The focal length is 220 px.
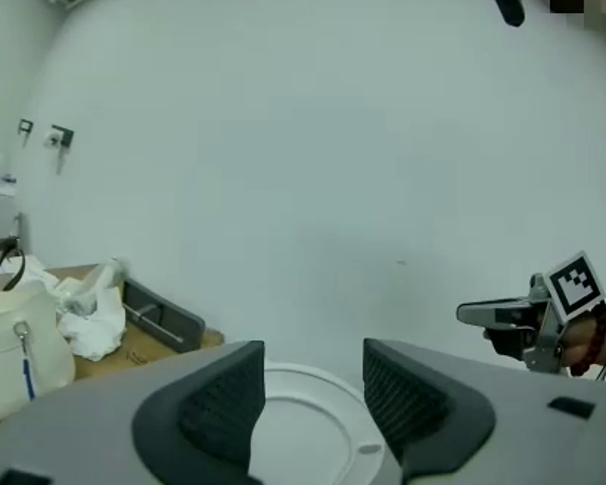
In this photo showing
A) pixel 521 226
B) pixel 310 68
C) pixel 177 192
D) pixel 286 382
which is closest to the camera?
pixel 286 382

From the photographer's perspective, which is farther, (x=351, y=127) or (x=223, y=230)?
(x=223, y=230)

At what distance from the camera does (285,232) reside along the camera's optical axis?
2.026 feet

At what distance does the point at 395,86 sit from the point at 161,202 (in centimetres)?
85.8

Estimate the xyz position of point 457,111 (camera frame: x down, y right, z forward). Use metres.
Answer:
(-0.384, 0.449, 0.507)

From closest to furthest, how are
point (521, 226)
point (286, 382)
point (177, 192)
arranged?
point (286, 382), point (521, 226), point (177, 192)

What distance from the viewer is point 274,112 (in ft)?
2.045

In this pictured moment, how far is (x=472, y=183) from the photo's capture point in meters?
0.503

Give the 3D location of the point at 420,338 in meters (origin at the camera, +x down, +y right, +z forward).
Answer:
(0.262, 0.314, 0.530)

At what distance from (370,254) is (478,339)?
0.396 meters

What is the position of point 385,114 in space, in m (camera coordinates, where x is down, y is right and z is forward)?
(-0.364, 0.231, 0.551)

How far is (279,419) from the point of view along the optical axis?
37.9 cm

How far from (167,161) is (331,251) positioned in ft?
2.160

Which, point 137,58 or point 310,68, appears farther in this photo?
point 137,58

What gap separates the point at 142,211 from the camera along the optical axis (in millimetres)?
739

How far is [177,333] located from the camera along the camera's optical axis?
55.4 centimetres

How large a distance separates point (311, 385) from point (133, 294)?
1.877 feet

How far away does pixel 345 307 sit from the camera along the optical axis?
57.8 cm

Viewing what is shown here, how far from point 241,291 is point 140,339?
314 mm

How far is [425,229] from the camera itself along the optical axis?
0.530 meters

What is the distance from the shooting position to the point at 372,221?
1.845 ft

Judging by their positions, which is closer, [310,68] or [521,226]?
[521,226]

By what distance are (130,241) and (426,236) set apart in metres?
1.014
